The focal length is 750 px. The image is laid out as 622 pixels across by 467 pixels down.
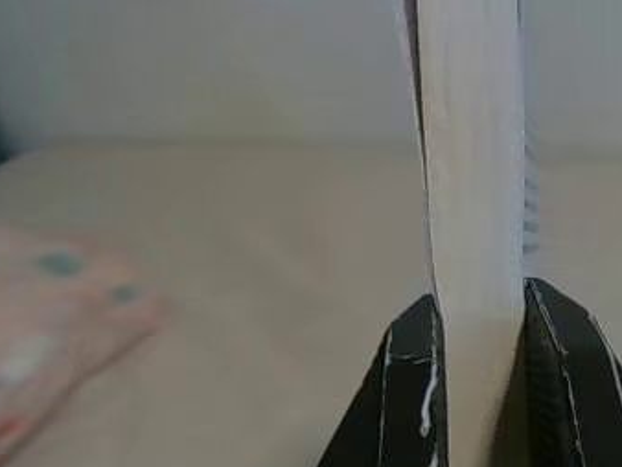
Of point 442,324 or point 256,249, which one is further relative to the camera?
point 256,249

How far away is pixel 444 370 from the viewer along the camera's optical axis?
85mm

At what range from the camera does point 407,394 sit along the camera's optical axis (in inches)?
3.20

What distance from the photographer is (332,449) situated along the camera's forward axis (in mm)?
78

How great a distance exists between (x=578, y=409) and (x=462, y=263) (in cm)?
2.6

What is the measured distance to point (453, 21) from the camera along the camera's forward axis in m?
0.10

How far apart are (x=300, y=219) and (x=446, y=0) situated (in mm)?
751

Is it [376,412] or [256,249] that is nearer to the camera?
[376,412]

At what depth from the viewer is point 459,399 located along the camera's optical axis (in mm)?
93

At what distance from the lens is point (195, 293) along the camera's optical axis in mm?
796

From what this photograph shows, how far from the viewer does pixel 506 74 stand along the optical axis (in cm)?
9.6

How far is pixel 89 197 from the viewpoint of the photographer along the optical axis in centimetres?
94.9

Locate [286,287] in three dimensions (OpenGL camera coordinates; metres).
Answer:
(-0.023, -0.054, -0.776)

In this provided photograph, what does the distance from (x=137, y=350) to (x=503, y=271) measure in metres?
0.69

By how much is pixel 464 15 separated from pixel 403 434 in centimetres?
5.4

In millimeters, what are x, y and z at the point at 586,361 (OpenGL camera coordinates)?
(30, -14, -81)

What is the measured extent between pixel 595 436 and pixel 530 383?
0.051 feet

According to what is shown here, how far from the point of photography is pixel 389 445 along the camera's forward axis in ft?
0.25

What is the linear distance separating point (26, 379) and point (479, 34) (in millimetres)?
625

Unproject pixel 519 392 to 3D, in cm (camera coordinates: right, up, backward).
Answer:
(2.6, -2.0, -9.2)
